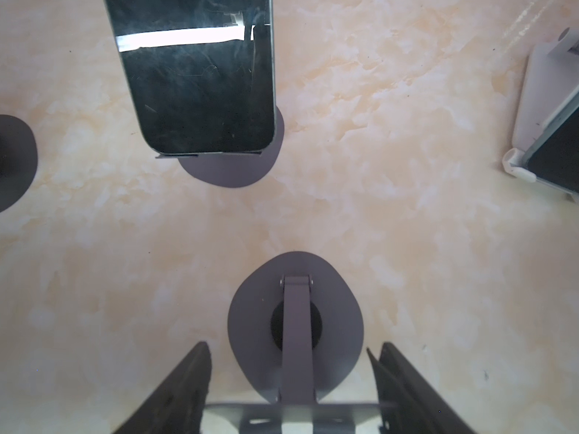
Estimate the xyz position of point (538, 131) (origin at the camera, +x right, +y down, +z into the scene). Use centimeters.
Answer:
(19.2, -6.2, 18.8)

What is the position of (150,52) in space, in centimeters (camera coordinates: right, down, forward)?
(-6.3, -7.0, 11.2)

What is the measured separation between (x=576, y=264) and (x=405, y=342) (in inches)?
5.28

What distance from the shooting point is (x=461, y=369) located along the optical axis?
15.3 centimetres

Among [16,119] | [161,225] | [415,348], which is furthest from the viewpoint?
[16,119]

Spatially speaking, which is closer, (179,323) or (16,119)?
(179,323)

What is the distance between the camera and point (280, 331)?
157 millimetres

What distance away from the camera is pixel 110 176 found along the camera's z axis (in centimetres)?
18.6

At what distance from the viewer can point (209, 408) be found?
0.088 meters

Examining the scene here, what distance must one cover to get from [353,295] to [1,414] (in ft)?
0.730

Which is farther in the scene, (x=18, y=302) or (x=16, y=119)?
(x=16, y=119)

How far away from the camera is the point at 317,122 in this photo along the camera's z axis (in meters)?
0.199

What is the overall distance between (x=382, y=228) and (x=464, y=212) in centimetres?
6.3

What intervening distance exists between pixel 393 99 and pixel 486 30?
119 mm

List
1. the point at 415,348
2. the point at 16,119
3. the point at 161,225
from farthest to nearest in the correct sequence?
the point at 16,119 > the point at 161,225 > the point at 415,348

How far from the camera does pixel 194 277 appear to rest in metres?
0.167

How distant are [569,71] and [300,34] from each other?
223 millimetres

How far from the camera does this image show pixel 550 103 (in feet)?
0.632

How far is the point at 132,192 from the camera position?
18.3 centimetres

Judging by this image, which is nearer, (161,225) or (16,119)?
(161,225)

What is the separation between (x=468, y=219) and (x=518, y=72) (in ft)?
0.469

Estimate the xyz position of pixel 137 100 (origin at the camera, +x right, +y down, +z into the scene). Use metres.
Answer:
(-0.074, -0.054, 0.121)

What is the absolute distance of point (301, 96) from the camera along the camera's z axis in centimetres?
20.6
